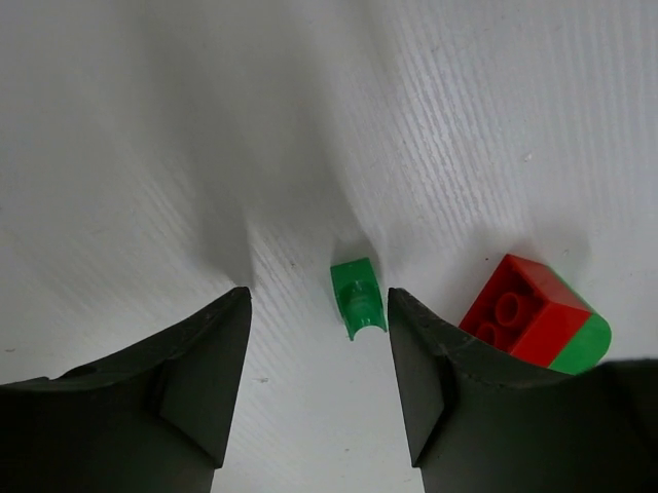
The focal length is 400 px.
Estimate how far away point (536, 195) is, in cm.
14.6
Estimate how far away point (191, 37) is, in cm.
11.0
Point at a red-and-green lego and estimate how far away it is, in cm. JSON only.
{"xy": [535, 313], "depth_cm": 13.9}
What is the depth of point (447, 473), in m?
0.078
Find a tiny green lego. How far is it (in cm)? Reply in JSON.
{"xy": [357, 296], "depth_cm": 14.6}
